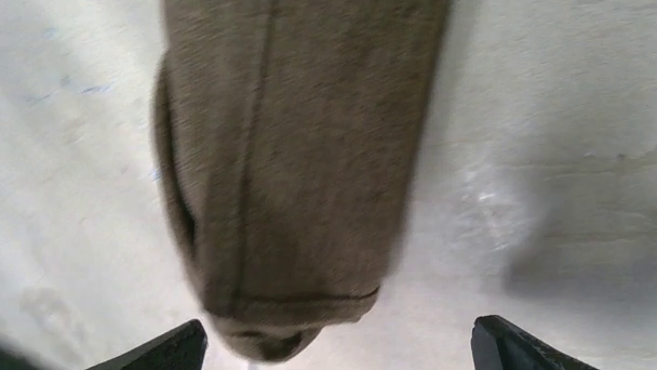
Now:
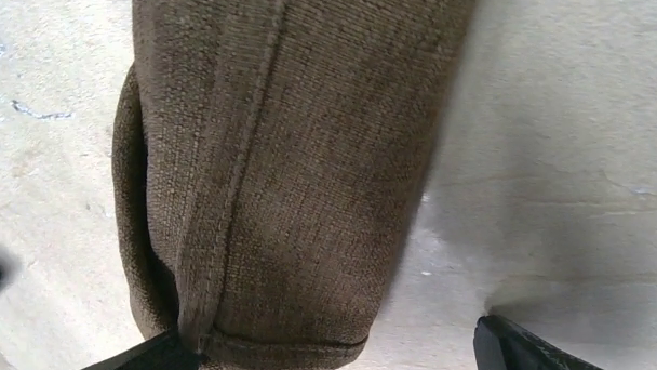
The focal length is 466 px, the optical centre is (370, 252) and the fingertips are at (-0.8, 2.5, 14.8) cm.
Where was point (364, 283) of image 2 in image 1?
[370, 238]
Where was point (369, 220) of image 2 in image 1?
[366, 178]
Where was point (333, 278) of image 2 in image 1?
[340, 236]
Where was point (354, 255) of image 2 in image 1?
[357, 213]
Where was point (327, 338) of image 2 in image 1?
[339, 292]
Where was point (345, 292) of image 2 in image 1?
[353, 248]
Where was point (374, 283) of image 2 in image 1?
[379, 237]
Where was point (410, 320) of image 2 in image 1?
[420, 270]
